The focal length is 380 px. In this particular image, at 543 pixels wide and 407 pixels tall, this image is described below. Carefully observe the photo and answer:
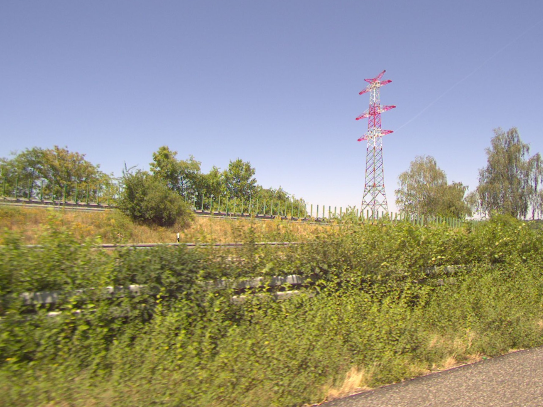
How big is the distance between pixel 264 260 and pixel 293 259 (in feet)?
1.19

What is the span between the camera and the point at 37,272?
345 cm

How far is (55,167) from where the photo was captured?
3251 cm

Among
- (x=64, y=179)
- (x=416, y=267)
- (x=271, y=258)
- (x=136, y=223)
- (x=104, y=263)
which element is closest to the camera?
(x=104, y=263)

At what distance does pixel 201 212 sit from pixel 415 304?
2508 cm

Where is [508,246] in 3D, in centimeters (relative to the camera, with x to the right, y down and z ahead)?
(386, 67, 602)

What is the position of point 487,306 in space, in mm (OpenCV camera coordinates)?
(2718, 1253, 4652)

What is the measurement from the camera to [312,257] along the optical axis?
483 centimetres

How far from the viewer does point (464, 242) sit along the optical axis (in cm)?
650

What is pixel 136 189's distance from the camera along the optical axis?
1039 inches

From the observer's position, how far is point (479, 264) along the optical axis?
5996mm

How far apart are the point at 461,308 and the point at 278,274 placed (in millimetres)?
2349

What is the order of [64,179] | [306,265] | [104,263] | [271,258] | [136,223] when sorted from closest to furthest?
[104,263], [271,258], [306,265], [136,223], [64,179]

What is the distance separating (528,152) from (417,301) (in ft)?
176

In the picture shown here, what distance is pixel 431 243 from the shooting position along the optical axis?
5.68 m

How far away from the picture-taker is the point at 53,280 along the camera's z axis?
3.54 m

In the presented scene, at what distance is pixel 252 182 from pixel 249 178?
1.68 feet

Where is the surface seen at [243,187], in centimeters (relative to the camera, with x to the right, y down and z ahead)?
(-291, -157, 4035)

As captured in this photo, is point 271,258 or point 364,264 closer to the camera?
point 271,258

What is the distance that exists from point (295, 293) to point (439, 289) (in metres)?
2.54

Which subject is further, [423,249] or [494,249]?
[494,249]

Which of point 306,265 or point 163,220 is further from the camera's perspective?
point 163,220

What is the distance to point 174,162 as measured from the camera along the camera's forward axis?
34646mm
